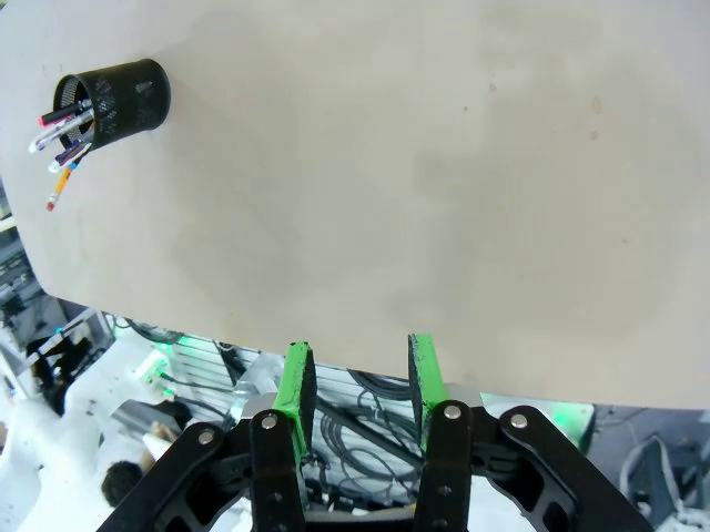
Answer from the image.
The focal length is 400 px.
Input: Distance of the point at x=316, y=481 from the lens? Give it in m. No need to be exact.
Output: That's 0.85 m.
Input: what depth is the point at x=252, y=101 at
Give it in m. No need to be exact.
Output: It's roughly 0.33 m from the lens.
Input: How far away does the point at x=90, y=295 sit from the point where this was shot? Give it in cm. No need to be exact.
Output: Around 60 cm.
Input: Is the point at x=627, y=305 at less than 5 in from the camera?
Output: nope
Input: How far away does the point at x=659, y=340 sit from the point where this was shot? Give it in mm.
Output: Estimated at 296 mm.
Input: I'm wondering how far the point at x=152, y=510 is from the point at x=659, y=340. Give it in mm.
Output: That's roughly 399 mm.
